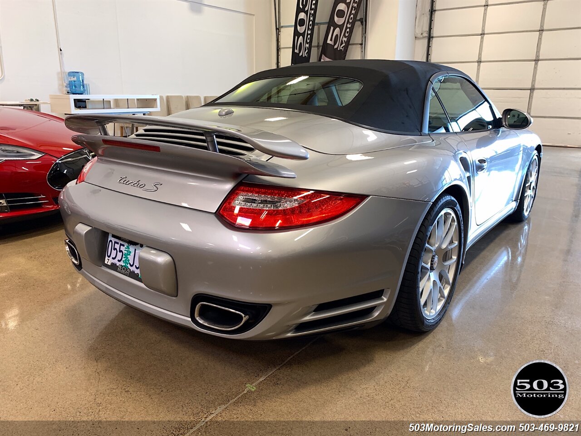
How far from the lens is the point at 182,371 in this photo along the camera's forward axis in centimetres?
152

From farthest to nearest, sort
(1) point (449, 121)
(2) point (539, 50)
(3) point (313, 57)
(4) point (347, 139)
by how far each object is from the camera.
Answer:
(3) point (313, 57) > (2) point (539, 50) > (1) point (449, 121) > (4) point (347, 139)

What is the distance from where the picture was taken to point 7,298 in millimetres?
2055

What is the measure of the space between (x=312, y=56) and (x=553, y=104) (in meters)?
6.08

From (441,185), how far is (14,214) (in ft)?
8.71

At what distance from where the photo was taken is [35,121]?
3.38 meters

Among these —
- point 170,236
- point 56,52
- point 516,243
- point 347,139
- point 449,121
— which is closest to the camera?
point 170,236

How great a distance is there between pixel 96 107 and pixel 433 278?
7.64m

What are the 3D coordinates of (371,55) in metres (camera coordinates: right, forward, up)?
(2.02, 10.38, 4.04)

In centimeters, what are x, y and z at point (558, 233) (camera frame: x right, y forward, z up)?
(207, 322, -12)

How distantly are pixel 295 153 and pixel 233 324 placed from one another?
55cm

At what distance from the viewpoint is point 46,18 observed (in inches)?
281

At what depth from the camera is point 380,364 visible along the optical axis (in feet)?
5.18

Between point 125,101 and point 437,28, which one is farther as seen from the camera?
point 437,28

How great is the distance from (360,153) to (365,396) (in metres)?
0.83

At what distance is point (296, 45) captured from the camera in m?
11.2

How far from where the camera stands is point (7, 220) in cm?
274

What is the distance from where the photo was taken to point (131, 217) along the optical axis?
4.42 ft

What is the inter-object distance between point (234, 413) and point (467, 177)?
139 cm

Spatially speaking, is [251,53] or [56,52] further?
[251,53]

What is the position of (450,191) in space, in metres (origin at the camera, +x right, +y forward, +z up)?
(0.67, 1.75, 0.11)

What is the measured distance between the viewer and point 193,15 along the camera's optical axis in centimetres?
958

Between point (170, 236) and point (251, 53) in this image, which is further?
point (251, 53)
